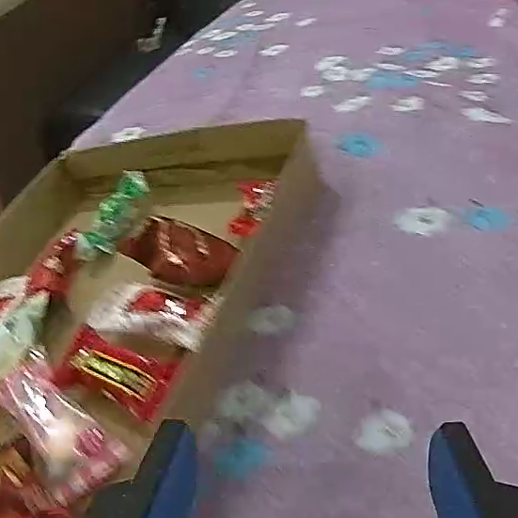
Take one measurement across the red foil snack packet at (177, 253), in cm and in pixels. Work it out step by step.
Real span: about 3.1 cm
Opposite edges: (166, 282), (188, 225)
Apparent span = sqrt((188 - 166)^2 + (282 - 225)^2) = 61 px
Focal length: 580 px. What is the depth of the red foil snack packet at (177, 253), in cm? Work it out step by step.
Depth = focal length * real span / apparent span = 580 * 3.1 / 61 = 29.5 cm
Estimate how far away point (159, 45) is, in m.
1.517
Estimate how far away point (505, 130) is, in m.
0.324
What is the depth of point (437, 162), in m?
0.322
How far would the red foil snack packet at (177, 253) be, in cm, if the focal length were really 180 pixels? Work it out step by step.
Depth = focal length * real span / apparent span = 180 * 3.1 / 61 = 9.1 cm
